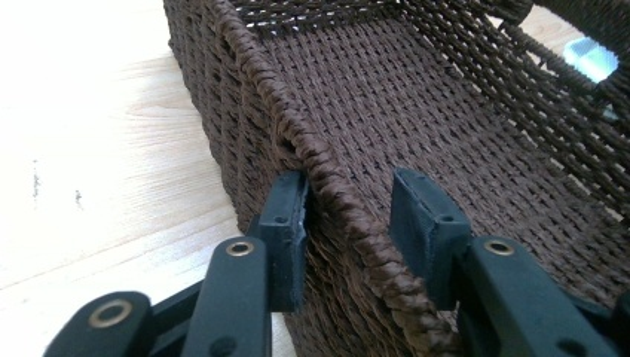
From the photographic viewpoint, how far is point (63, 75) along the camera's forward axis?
0.822 feet

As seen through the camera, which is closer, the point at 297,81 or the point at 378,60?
the point at 297,81

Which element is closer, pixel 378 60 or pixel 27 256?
pixel 27 256

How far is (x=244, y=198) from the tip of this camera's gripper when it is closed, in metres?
0.09

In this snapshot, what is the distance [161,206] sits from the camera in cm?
20.1

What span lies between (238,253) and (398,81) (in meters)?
0.25

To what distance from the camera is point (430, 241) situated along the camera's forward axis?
0.08 meters

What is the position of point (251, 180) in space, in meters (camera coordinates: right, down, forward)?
(-0.033, 0.001, 0.165)

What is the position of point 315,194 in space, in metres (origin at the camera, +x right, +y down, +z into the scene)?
(0.000, 0.004, 0.090)

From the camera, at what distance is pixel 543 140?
25.4cm

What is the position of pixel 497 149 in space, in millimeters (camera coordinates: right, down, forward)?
(144, -23, 254)

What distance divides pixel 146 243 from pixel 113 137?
0.09 metres

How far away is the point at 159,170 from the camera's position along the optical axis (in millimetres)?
215

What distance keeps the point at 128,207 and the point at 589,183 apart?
32.1 centimetres

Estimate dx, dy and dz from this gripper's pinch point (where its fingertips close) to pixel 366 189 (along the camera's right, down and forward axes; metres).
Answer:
(0.024, 0.000, 0.098)

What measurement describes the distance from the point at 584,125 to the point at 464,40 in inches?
4.68

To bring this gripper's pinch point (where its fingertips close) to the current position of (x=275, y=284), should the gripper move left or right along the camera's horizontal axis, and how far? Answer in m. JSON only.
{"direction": "left", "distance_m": 0.019}

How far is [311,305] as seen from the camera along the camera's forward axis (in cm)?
12.2

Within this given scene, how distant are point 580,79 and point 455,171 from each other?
0.11m

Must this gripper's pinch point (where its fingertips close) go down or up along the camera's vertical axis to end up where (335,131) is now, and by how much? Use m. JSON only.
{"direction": "up", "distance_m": 0.042}

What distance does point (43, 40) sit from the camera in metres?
0.27

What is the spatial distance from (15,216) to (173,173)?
3.40 inches

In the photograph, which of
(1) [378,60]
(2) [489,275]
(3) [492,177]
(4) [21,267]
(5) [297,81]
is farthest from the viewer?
(1) [378,60]

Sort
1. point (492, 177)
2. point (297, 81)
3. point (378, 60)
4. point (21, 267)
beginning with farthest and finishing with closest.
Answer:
point (378, 60) → point (297, 81) → point (492, 177) → point (21, 267)

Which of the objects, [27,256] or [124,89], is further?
[124,89]

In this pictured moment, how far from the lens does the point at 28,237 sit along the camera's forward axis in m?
0.18

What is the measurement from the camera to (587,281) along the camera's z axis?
0.20m
